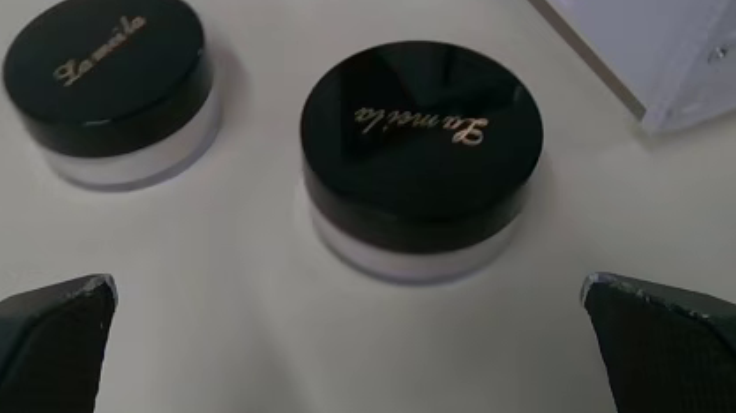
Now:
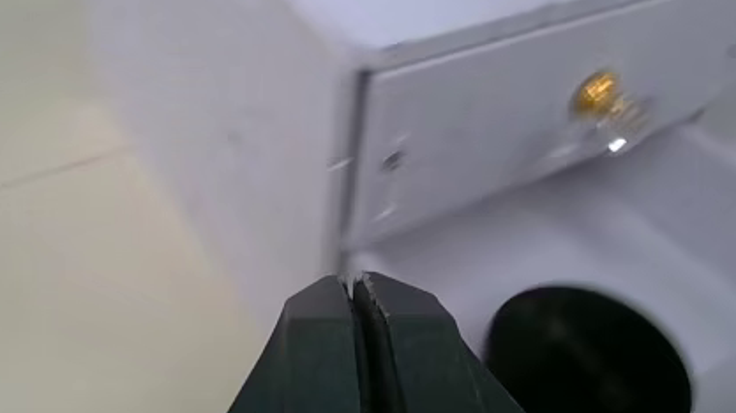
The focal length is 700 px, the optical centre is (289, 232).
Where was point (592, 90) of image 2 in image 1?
out of view
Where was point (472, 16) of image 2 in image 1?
out of view
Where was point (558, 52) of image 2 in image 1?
out of view
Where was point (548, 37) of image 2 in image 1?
out of view
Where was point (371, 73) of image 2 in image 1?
out of view
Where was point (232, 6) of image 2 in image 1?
out of view
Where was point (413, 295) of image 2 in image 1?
on the gripper
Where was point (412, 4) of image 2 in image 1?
out of view
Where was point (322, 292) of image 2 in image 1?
on the gripper
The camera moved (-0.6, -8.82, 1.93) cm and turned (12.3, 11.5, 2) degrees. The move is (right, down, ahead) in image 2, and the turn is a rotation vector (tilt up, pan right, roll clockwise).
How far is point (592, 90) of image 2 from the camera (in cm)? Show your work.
In image 1: out of view, so can't triangulate
Depth by eye ≈ 18.6 cm
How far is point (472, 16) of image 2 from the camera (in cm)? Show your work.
In image 1: out of view, so can't triangulate
Depth by eye ≈ 15.0 cm
